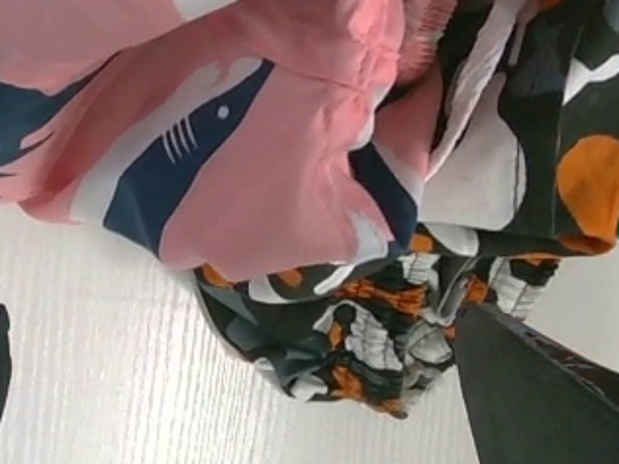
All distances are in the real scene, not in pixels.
From the spot at (453, 30) to the spot at (433, 408) it is 235 mm.
From the spot at (212, 410) to the spot at (318, 81) it is 218 mm.
From the spot at (61, 210) to the spot at (355, 102) it is 110 mm.
The distance from the camera to the spot at (410, 122) is 184 mm.
